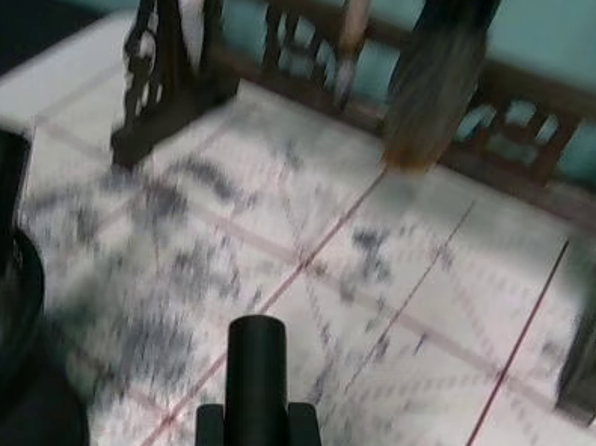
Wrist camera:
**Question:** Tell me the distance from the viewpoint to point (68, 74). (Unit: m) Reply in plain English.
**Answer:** Along the camera's viewing axis, point (68, 74) is 0.382 meters out.

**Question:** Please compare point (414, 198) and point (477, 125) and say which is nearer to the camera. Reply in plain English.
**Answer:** For point (414, 198) versus point (477, 125), closer to the camera is point (477, 125).

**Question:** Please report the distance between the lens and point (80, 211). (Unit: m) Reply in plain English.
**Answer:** The distance from the camera to point (80, 211) is 0.299 meters.

